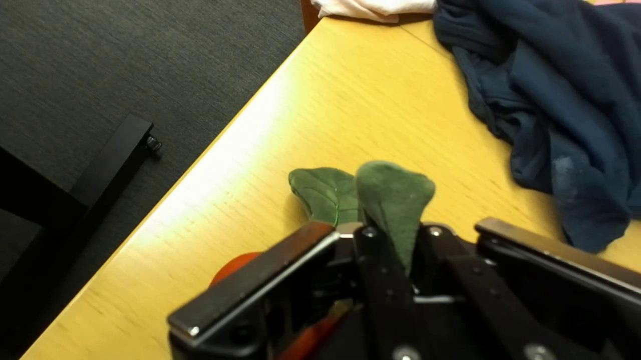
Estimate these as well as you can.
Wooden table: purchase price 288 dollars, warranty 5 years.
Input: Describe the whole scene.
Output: A black gripper reaches over a light wooden table, with green leaf-shaped pieces and something red-orange close to it. Dark blue fabric and some pale fabric lie towards the far side of the table. Dark grey flooring and a black metal leg or stand can be seen on the left.
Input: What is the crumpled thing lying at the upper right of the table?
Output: It is a piece of dark blue fabric, probably clothing.
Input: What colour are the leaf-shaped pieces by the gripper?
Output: Green.
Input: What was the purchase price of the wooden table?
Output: 288 dollars.
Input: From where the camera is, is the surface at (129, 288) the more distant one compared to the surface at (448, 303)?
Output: yes
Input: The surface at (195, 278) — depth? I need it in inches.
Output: 9.9 inches
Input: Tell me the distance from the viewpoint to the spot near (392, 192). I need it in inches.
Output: 5.6 inches
